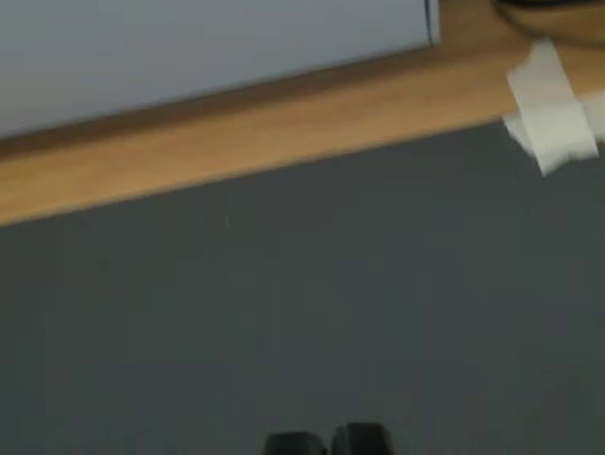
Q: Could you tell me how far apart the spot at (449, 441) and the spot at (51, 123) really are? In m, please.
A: 0.313m.
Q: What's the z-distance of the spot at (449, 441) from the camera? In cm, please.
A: 41.9cm.
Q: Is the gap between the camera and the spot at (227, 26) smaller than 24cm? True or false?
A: False.
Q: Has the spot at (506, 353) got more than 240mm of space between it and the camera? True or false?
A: True.
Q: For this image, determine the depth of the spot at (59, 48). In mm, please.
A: 550mm.
